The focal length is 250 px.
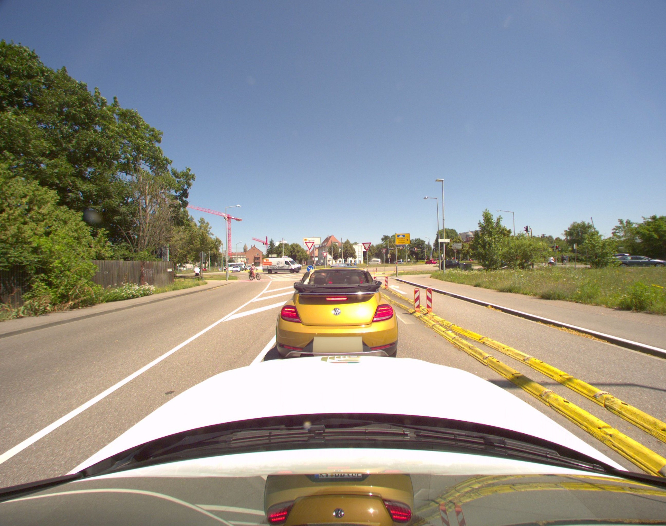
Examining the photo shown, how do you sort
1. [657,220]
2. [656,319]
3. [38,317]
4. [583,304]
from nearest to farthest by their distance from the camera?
[656,319], [583,304], [38,317], [657,220]

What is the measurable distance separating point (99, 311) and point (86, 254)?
5238mm

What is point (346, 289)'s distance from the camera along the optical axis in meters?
3.78

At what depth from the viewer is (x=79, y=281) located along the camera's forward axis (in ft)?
34.3

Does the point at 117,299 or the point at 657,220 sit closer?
the point at 117,299

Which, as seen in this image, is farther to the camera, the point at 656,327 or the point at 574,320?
the point at 574,320

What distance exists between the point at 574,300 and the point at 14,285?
740 inches

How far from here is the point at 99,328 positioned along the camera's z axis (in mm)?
6860

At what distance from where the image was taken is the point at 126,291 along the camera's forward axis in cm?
1274

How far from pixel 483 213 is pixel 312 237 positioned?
16.5m

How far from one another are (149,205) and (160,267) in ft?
15.4

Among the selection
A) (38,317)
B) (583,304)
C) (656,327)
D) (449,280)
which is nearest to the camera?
(656,327)

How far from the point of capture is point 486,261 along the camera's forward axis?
23.4m

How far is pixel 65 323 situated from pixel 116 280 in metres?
6.35

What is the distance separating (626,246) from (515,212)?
26711mm

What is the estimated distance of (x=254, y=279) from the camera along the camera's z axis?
27.8 metres

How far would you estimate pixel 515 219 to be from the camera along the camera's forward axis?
44.8 meters

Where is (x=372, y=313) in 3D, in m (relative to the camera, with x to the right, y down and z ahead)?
(0.48, 0.71, 3.48)

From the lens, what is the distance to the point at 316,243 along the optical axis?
84.4 feet

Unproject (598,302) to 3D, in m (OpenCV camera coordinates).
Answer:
(7.47, 1.16, 7.15)

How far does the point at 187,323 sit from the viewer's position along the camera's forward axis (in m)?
6.97

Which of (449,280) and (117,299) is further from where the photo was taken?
(449,280)

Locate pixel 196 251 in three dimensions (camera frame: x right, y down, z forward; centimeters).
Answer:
(-2047, -141, 3606)
